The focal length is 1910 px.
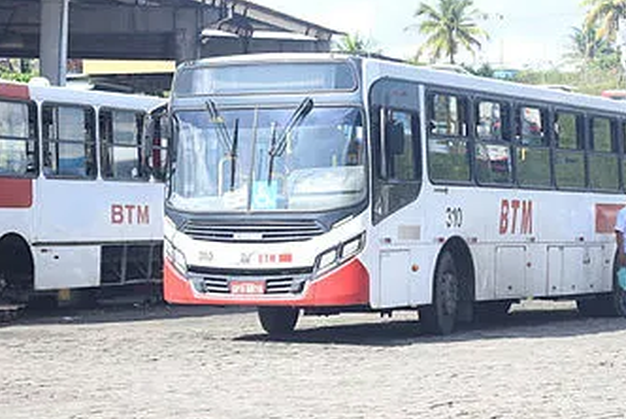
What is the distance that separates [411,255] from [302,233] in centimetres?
157

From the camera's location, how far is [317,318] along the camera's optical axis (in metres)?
25.7

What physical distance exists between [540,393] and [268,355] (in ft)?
14.2

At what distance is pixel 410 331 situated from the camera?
74.0 feet

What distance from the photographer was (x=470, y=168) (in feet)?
72.5

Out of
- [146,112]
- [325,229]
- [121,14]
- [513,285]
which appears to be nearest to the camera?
[325,229]

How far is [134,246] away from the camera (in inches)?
1108

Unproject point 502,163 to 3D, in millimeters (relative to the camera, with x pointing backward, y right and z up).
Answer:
(-22928, 2285, 557)

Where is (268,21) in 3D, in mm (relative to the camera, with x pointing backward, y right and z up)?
(-46426, -1080, 4574)

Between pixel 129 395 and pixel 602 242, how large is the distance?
42.1ft

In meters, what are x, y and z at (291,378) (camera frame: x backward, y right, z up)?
(-15.97, -0.18, -1.41)

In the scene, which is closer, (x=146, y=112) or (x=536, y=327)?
(x=536, y=327)

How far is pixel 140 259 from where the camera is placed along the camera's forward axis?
28.4m

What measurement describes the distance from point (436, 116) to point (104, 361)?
18.1 ft

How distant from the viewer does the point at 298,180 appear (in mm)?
19820

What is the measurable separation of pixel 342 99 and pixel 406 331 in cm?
383

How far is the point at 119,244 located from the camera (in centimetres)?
2769

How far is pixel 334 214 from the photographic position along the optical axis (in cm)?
1957

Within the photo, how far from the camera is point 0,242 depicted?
24919mm

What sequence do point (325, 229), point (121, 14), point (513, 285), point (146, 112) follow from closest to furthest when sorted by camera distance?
point (325, 229), point (513, 285), point (146, 112), point (121, 14)

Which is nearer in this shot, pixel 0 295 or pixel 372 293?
pixel 372 293

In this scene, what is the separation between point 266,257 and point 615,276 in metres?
8.00

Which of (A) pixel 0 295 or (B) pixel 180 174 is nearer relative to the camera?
(B) pixel 180 174
